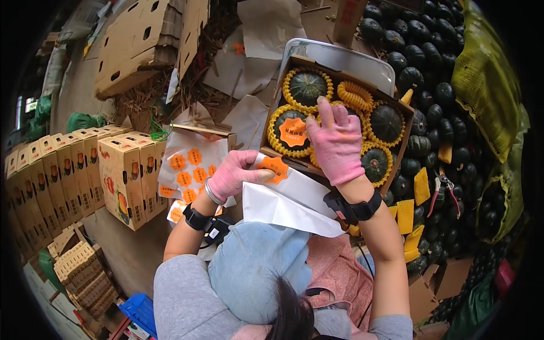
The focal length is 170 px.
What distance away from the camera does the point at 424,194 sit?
0.391 m

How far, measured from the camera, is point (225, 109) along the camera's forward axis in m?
0.516

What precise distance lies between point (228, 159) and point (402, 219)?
553 mm

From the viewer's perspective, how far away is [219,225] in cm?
30.7

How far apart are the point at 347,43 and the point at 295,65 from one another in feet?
0.691

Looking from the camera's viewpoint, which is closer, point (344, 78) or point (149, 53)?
point (344, 78)

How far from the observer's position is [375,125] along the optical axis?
0.305 metres

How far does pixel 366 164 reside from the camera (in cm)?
32.8

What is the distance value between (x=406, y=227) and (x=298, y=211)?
0.462 metres

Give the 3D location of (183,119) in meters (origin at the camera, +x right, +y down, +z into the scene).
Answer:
(-0.296, -0.183, 0.533)

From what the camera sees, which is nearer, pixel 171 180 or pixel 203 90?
pixel 203 90

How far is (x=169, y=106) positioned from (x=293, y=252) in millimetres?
577

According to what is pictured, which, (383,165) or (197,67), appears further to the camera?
(197,67)

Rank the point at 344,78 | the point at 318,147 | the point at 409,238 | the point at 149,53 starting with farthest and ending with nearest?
the point at 409,238 > the point at 149,53 > the point at 344,78 > the point at 318,147

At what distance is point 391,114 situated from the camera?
0.936 ft

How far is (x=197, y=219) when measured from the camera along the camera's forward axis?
11.70 inches

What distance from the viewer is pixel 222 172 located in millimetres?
295

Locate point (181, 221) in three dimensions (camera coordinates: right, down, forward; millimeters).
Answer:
(-168, 96, 296)

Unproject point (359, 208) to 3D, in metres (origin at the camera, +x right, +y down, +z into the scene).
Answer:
(0.147, 0.058, 0.249)

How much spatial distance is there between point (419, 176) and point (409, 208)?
0.383 feet

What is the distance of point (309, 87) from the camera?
31.4 cm

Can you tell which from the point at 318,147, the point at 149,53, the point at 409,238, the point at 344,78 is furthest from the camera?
the point at 409,238

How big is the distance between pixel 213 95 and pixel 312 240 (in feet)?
1.683
